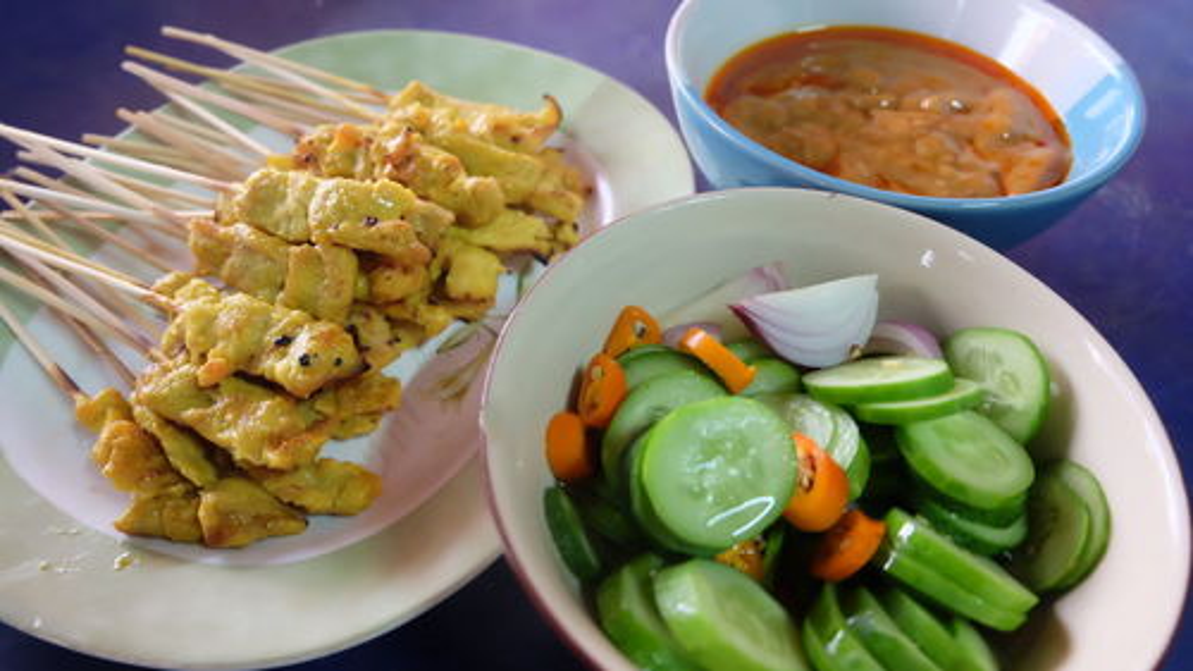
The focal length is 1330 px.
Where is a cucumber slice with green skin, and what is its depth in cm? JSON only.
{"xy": [879, 380], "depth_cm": 32.2}
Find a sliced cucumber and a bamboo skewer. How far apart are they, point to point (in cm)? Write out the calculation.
Sliced cucumber: pixel (719, 471), depth ≈ 30.2 cm
Bamboo skewer: pixel (273, 60), depth ≈ 49.3 cm
Gap across the image ≈ 19.8 cm
Depth gap = 49.3 - 30.2 = 19.1 cm
Distance = sqrt(gap across the image^2 + depth gap^2) = sqrt(19.8^2 + 19.1^2) = 27.5 cm
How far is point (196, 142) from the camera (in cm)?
47.2
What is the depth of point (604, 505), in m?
0.32
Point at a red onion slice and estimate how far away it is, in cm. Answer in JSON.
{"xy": [814, 318], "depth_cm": 34.2}
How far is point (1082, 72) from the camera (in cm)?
42.7
